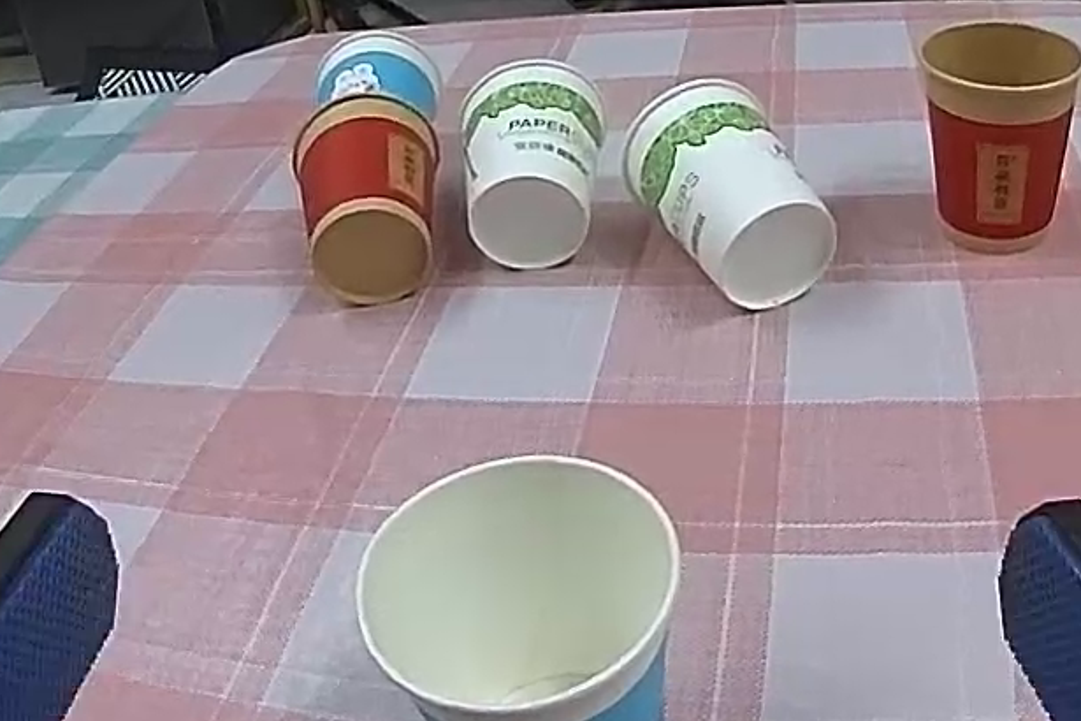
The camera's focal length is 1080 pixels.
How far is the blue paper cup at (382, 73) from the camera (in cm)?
60.3
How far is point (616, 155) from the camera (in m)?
0.58
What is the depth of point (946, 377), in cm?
38.7
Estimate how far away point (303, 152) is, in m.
0.51
